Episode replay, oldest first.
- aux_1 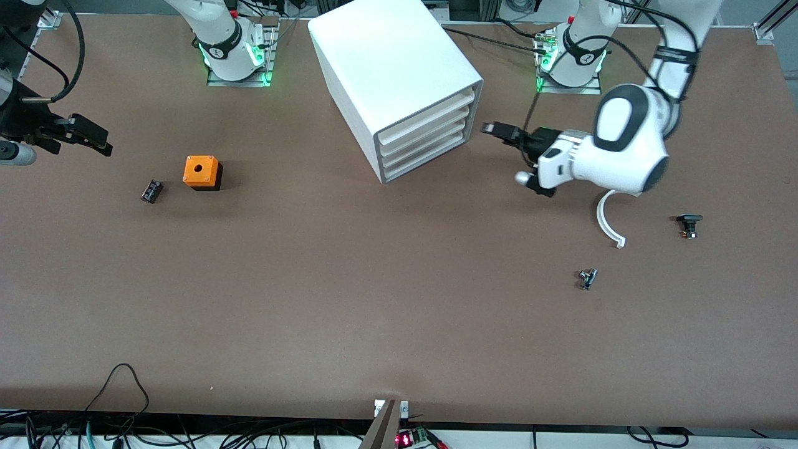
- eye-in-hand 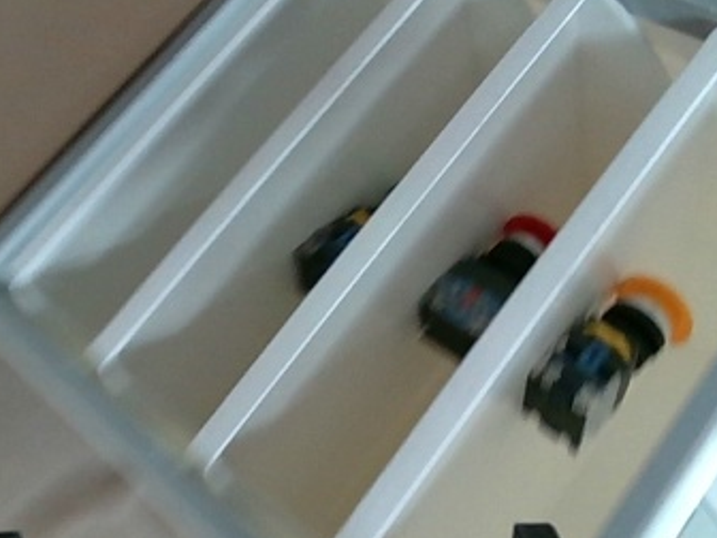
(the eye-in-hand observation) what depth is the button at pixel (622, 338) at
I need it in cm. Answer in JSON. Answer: {"result_cm": 34.4}
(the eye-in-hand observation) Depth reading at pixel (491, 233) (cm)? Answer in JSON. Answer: {"result_cm": 38.2}
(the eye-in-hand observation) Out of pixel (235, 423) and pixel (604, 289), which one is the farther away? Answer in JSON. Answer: {"result": "pixel (604, 289)"}
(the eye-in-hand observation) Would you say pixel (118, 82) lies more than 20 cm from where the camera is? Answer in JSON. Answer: {"result": true}
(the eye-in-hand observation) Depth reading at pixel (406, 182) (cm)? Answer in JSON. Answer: {"result_cm": 31.9}
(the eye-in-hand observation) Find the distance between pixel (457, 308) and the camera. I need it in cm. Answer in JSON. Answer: {"result_cm": 36.2}
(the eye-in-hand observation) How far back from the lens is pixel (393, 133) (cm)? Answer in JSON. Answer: {"result_cm": 37.8}
